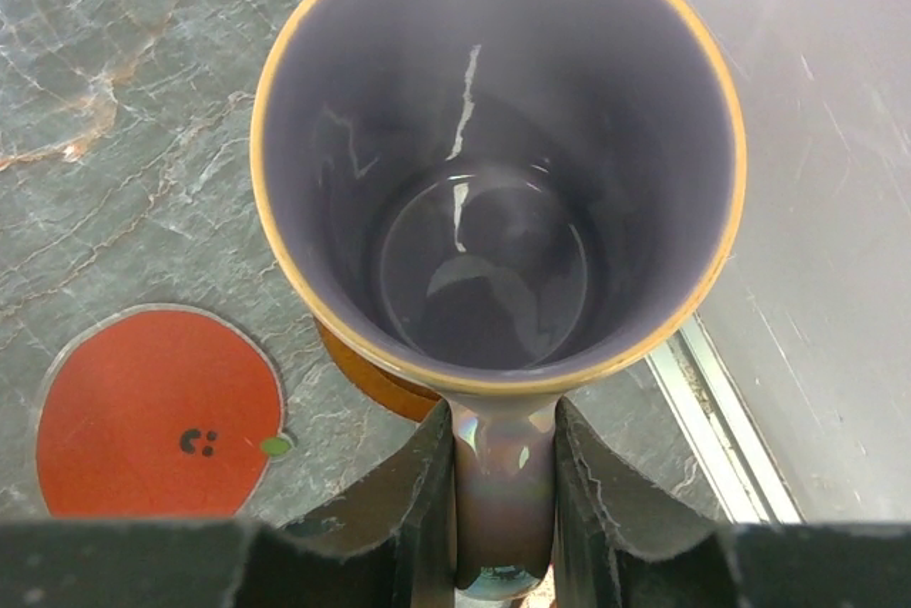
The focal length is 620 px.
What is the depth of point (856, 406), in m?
0.213
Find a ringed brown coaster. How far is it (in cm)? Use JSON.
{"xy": [383, 388], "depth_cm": 21.9}
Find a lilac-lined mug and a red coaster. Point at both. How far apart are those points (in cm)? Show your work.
Lilac-lined mug: at (500, 138), depth ~ 15.1 cm
Red coaster: at (161, 437), depth ~ 21.0 cm
Offset across the image ~ 14.4 cm
Depth offset = 21.0 - 15.1 = 5.9 cm
Distance = sqrt(offset across the image**2 + depth offset**2) = sqrt(14.4**2 + 5.9**2) = 15.6 cm
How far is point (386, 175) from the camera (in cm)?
14.5
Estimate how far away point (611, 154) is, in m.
0.141
